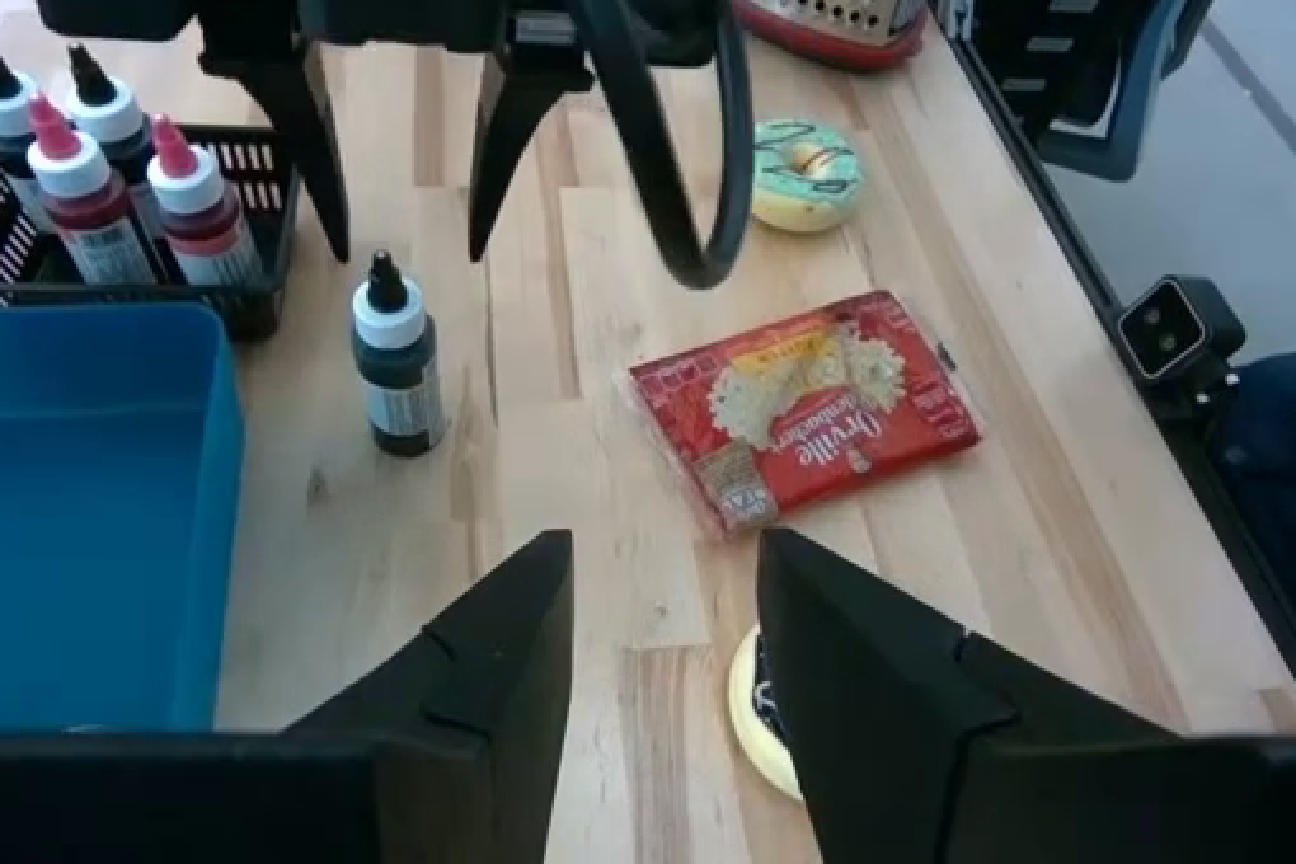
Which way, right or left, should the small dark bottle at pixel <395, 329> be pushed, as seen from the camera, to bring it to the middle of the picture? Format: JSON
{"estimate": "right"}
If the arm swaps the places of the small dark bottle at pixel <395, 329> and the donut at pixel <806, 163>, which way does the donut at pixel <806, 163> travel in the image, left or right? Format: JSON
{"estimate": "left"}
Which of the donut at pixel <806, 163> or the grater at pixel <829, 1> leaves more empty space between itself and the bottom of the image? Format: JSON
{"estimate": "the grater"}
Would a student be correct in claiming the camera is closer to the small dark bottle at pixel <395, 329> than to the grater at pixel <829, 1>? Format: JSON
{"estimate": "yes"}
